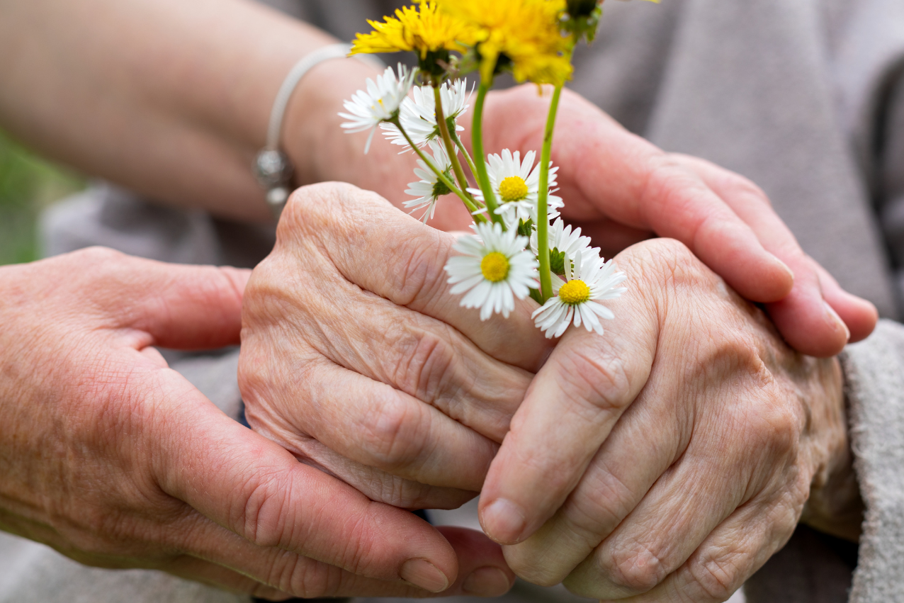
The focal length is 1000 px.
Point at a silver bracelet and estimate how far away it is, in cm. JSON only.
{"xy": [272, 154], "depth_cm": 30.9}
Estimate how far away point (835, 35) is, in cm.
32.9
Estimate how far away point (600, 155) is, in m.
0.231
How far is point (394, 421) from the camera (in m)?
0.190
